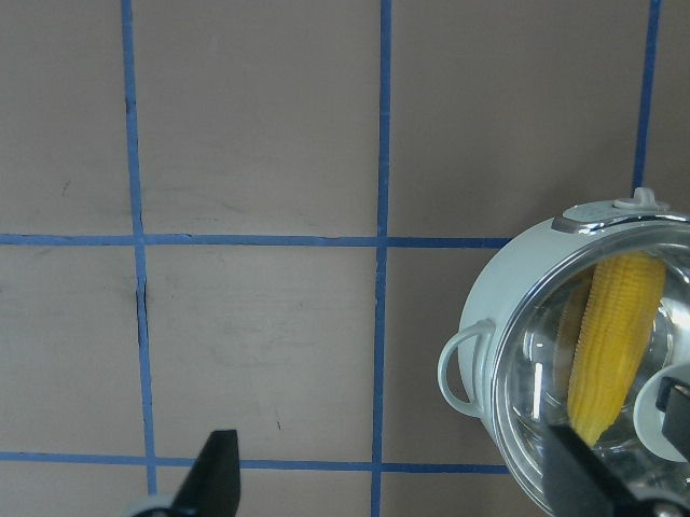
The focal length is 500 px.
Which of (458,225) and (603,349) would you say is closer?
(603,349)

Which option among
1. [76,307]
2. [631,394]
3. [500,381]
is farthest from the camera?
[76,307]

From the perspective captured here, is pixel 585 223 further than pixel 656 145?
No

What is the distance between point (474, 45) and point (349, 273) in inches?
9.54

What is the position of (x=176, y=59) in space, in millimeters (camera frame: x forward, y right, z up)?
(468, -163, 186)

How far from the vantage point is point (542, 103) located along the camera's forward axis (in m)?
0.464

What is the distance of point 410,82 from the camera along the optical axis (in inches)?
18.30

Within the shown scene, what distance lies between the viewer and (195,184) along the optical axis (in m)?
0.485

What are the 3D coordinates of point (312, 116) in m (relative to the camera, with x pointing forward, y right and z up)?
(0.472, -0.036, 0.133)

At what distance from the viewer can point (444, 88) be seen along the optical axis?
465 millimetres

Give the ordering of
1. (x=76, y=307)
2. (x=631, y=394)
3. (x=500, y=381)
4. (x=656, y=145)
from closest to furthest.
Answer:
(x=500, y=381), (x=631, y=394), (x=656, y=145), (x=76, y=307)

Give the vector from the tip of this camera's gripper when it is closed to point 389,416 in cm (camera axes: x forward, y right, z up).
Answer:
(35.6, 3.0, -10.6)

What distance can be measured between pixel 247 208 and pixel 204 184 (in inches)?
1.87

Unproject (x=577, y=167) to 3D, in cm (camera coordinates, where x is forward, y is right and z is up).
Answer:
(47.2, 21.6, 8.6)

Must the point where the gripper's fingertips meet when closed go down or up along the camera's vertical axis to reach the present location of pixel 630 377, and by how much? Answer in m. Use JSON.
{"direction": "down", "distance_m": 0.041}

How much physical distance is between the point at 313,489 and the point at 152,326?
0.241 m

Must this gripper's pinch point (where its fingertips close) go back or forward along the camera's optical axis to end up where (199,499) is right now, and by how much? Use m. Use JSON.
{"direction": "back", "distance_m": 0.050}

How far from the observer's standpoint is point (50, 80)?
1.556 ft

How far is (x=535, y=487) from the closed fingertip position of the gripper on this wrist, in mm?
282

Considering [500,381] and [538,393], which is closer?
[500,381]

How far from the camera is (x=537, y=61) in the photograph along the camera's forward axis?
459 mm

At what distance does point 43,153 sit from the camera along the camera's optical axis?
485 millimetres

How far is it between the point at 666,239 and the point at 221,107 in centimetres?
39.1

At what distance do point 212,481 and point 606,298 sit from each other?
1.222 ft

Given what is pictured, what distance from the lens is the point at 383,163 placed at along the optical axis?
477 mm

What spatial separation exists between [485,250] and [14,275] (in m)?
0.475

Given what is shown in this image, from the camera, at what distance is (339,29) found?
459 mm
